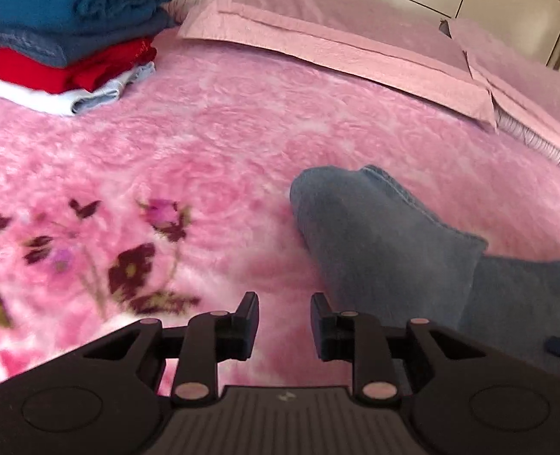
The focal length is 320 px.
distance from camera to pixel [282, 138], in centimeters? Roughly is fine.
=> 40
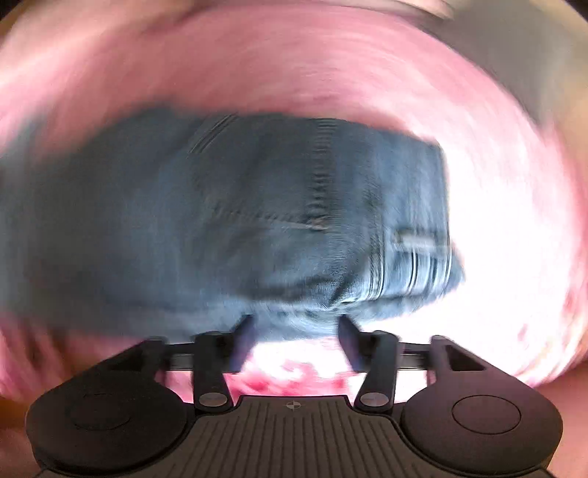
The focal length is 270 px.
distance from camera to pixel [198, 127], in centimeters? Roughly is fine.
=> 24
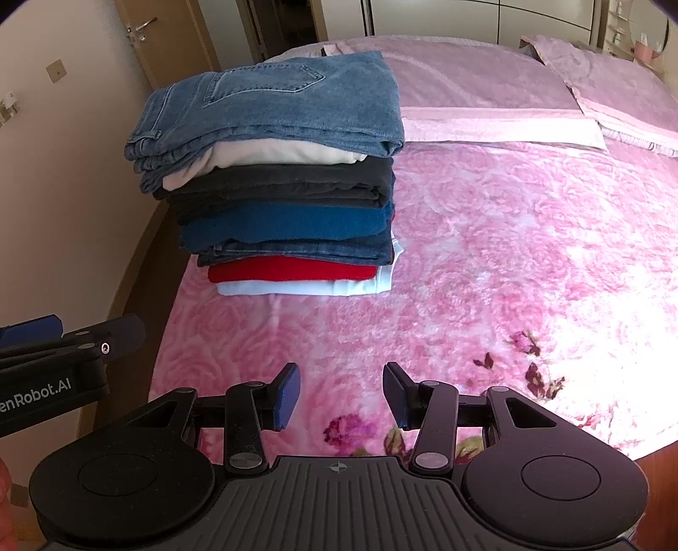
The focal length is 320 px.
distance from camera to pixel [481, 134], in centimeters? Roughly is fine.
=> 64
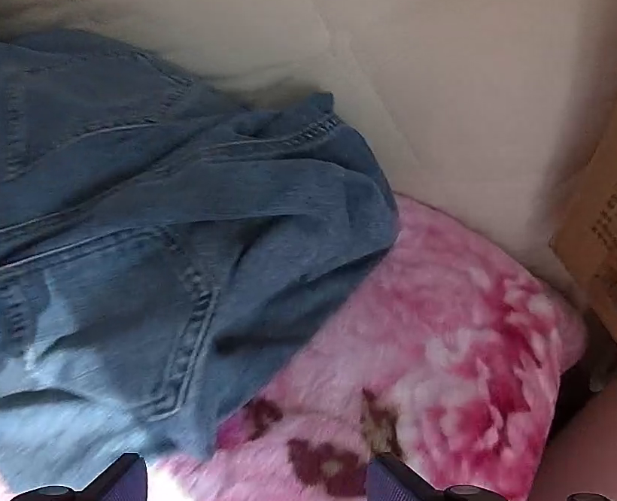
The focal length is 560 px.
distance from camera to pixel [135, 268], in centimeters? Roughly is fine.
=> 29
